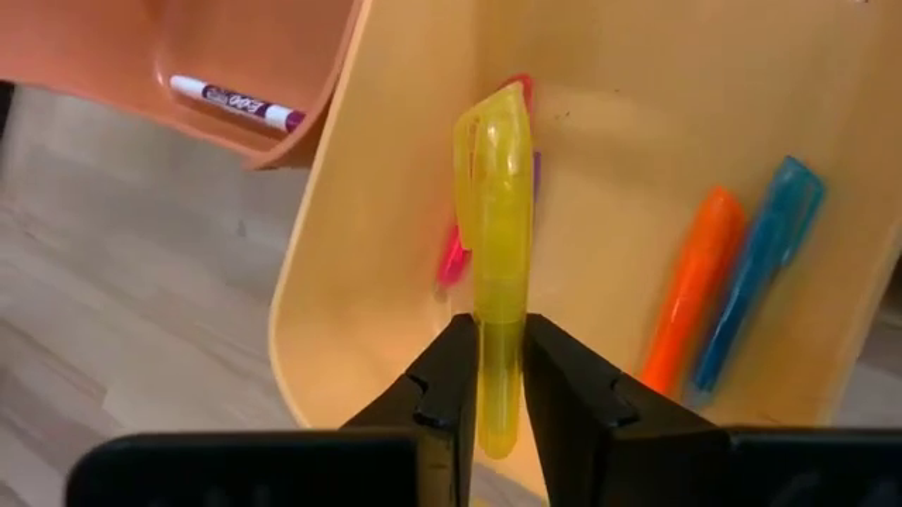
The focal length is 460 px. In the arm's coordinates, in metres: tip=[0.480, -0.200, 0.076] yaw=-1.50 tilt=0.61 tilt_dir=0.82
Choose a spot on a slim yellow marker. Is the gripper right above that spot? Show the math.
Slim yellow marker: pixel (495, 268)
Going straight down, the gripper lands at: (502, 332)
Error right in the image ~ 0.005 m
Error up in the image ~ 0.015 m
Image right, in the arm's axes = (cos(yaw), sin(yaw)) = (cos(-1.50), sin(-1.50)) = (0.071, -0.997)
Image up, in the arm's axes = (-sin(yaw), cos(yaw)) = (0.997, 0.071)
Move = error right * image right + error up * image up = 0.005 * (0.071, -0.997) + 0.015 * (0.997, 0.071) = (0.015, -0.004) m
New position = tip + move = (0.480, -0.200) + (0.015, -0.004) = (0.495, -0.204) m
Length of the move = sqrt(0.015**2 + (-0.004)**2) = 0.016 m
Lined up (within 0.02 m)? 0.016 < 0.02, so yes
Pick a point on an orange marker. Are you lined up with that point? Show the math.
Orange marker: pixel (688, 293)
Going straight down, the gripper lands at: (502, 332)
Error right in the image ~ 0.042 m
Error up in the image ~ 0.009 m
Image right, in the arm's axes = (cos(yaw), sin(yaw)) = (cos(-1.50), sin(-1.50)) = (0.071, -0.997)
Image up, in the arm's axes = (-sin(yaw), cos(yaw)) = (0.997, 0.071)
Move = error right * image right + error up * image up = 0.042 * (0.071, -0.997) + 0.009 * (0.997, 0.071) = (0.012, -0.041) m
New position = tip + move = (0.480, -0.200) + (0.012, -0.041) = (0.492, -0.241) m
Length of the move = sqrt(0.012**2 + (-0.041)**2) = 0.043 m
Lined up (within 0.02 m)? 0.043 >= 0.02, so no
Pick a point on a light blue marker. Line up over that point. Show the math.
Light blue marker: pixel (758, 268)
Going straight down, the gripper lands at: (502, 332)
Error right in the image ~ 0.062 m
Error up in the image ~ 0.017 m
Image right, in the arm's axes = (cos(yaw), sin(yaw)) = (cos(-1.50), sin(-1.50)) = (0.071, -0.997)
Image up, in the arm's axes = (-sin(yaw), cos(yaw)) = (0.997, 0.071)
Move = error right * image right + error up * image up = 0.062 * (0.071, -0.997) + 0.017 * (0.997, 0.071) = (0.021, -0.061) m
New position = tip + move = (0.480, -0.200) + (0.021, -0.061) = (0.501, -0.261) m
Length of the move = sqrt(0.021**2 + (-0.061)**2) = 0.065 m
Already lined up (within 0.02 m)? 0.065 >= 0.02, so no
